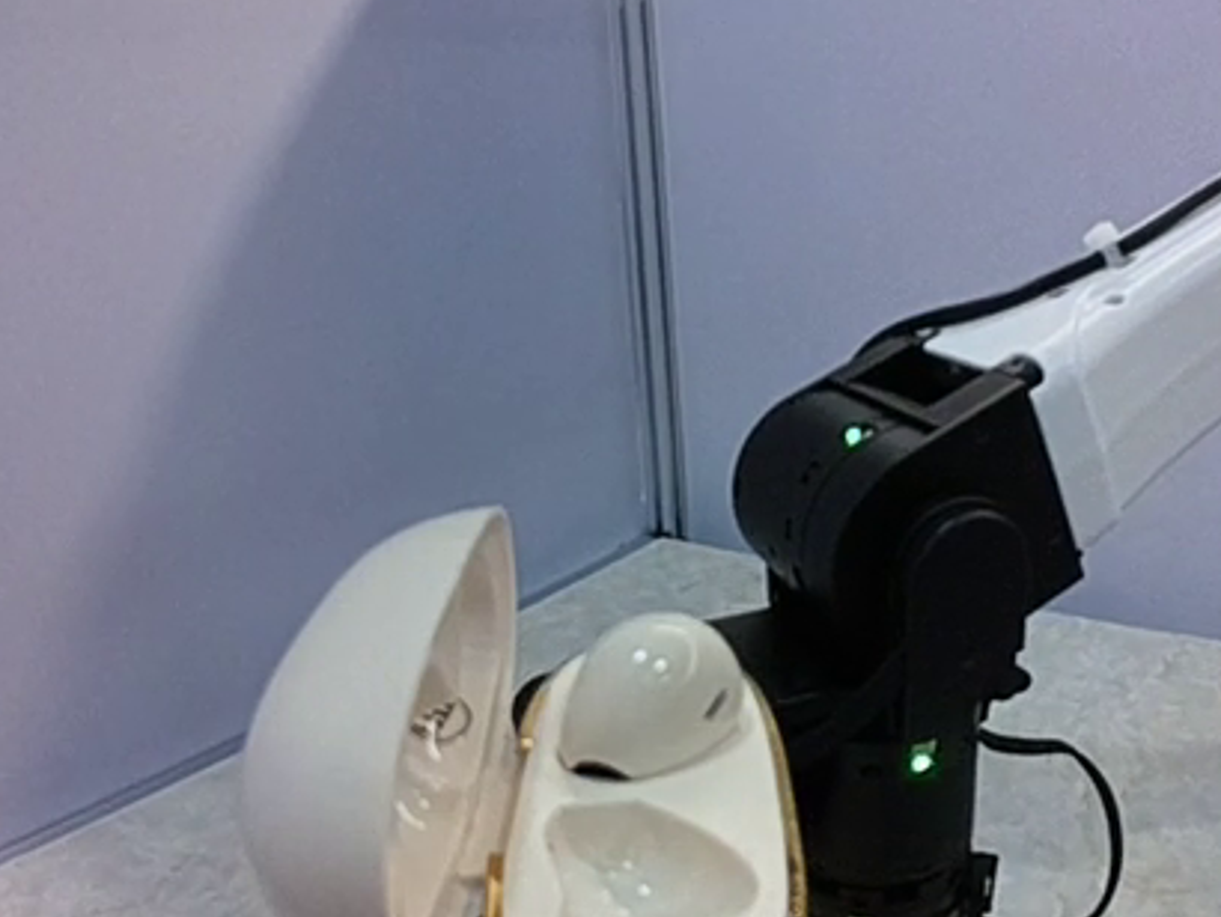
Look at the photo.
* **depth to the white pebble-like charging case at (635, 900):** 2.7 in.
* **the pale earbud at (656, 698) width across:** 0.6 in.
* **distance from camera to the white lid at (379, 757):** 2.8 in.
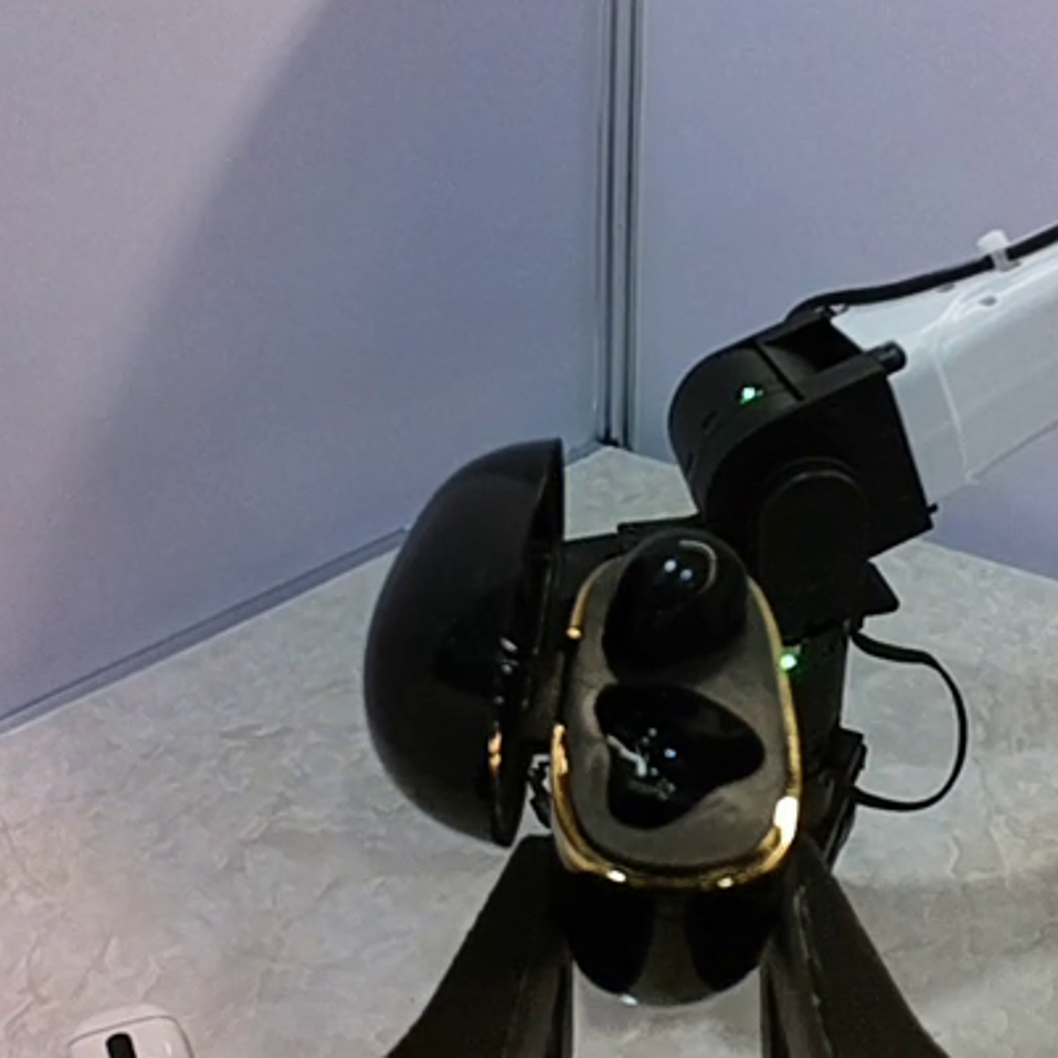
* **depth to the rounded black earbud at (679, 602):** 3.6 in.
* **the rounded black earbud at (679, 602) width across:** 0.6 in.
